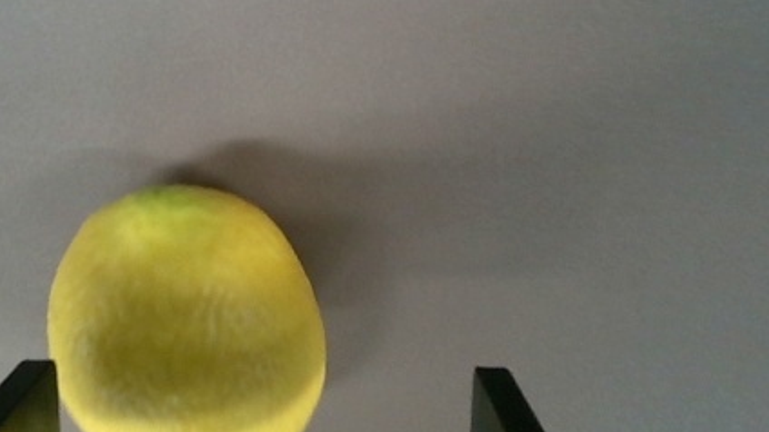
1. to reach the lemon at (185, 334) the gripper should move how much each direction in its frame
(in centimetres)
1.7 to the left, then 1.8 up, then 0.6 back
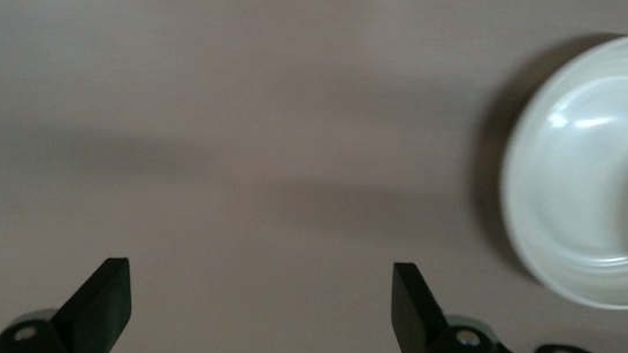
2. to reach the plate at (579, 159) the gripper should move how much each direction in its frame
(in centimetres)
21.7 to the right, then 1.7 up, then 15.5 forward
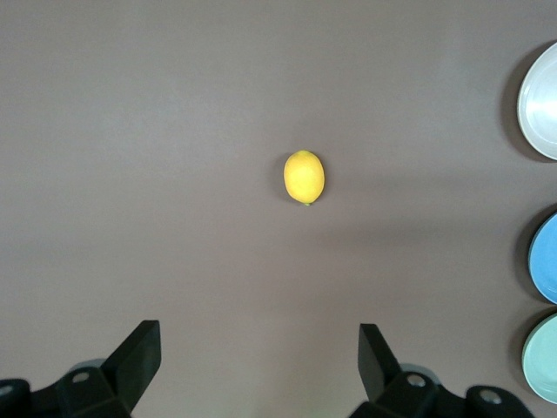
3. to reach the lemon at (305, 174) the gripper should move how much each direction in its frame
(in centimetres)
4.7 to the right, then 8.9 up, then 37.2 forward
